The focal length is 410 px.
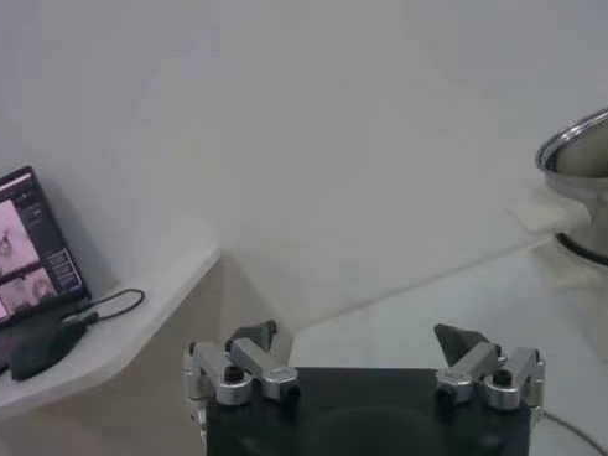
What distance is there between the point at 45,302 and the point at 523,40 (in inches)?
35.94

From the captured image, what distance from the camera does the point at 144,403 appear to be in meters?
0.877

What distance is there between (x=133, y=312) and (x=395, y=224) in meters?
0.420

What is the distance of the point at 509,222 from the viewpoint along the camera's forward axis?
65.6 cm

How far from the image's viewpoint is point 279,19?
61.7cm

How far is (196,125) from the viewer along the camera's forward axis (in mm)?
685

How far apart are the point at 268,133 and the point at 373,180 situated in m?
0.188

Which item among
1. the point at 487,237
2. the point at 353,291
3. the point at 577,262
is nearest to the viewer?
the point at 577,262

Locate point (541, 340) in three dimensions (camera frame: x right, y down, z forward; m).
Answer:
(0.284, 0.134, 0.458)

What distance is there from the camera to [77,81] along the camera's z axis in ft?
2.273

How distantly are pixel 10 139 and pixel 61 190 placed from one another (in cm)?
11.4

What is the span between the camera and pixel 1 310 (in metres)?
0.796

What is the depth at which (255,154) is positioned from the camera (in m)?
0.685

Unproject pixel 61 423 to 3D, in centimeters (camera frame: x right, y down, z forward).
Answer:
(-52.4, 42.3, 92.6)

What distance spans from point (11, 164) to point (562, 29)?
92.4cm

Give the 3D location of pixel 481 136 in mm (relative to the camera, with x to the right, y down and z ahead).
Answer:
(282, -145, 624)

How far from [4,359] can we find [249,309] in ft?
1.176

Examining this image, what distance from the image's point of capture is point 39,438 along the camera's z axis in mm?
947

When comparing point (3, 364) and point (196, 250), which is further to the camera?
point (196, 250)

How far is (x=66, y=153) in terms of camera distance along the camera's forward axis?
2.405ft

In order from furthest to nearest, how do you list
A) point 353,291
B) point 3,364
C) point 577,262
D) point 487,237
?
point 353,291 > point 487,237 > point 3,364 > point 577,262

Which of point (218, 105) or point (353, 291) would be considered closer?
point (218, 105)
